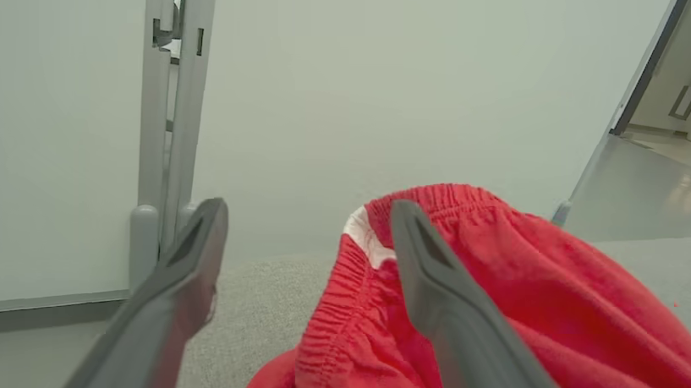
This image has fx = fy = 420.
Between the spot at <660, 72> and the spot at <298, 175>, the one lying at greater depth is the spot at <660, 72>.
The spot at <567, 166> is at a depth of 103 cm.
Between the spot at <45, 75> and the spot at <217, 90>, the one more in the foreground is the spot at <45, 75>.
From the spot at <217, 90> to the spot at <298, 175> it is 20 cm.
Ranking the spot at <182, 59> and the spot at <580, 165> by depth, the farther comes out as the spot at <580, 165>.
